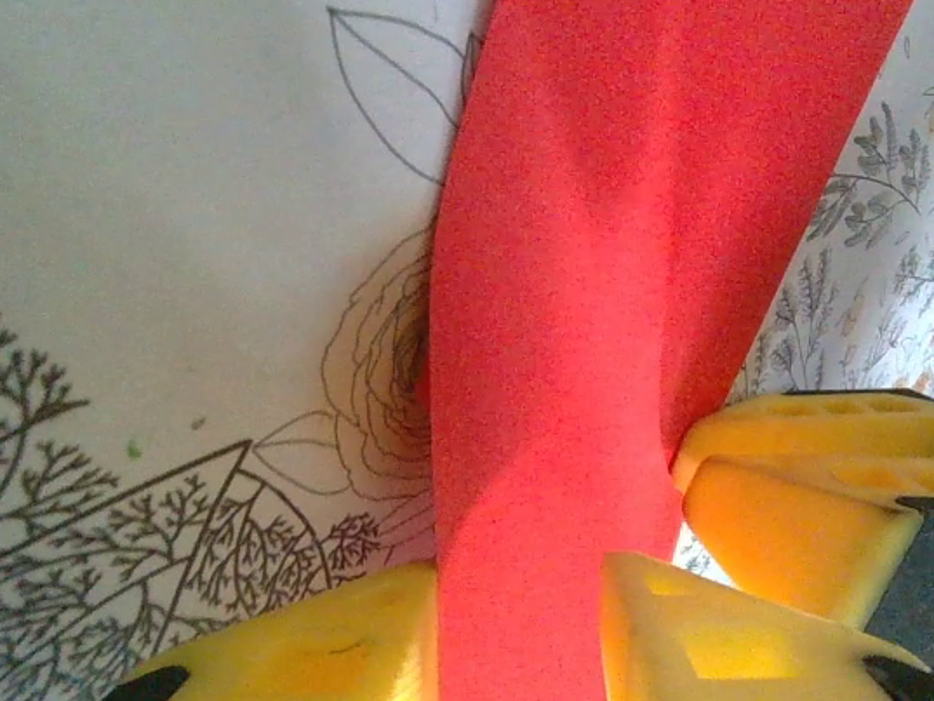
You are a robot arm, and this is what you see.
The arm's lateral step to align the jaws with the red paper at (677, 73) is 0.9 inches right.
Measured along the approach axis, the fingertips are short of the red paper by 1.5 inches.
To point right at the red paper, the image-frame shift for the gripper is up.
